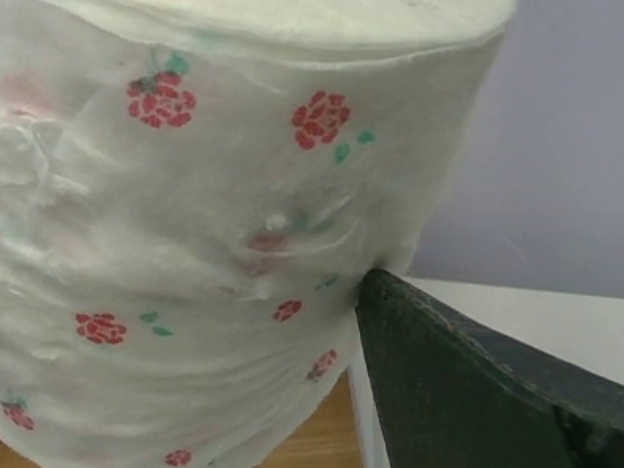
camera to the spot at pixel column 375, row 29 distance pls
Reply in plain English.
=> It's roughly 9.2 centimeters from the lens.
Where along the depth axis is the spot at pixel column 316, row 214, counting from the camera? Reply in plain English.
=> 11.0 centimeters from the camera.
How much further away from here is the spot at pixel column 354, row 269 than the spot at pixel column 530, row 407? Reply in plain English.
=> 4.5 centimeters more distance.
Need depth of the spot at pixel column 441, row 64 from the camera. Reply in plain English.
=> Maybe 9.9 centimeters.
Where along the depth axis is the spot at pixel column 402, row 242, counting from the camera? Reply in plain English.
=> I'd say 13.7 centimeters.
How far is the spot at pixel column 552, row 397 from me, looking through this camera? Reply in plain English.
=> It's roughly 8.7 centimeters from the lens.
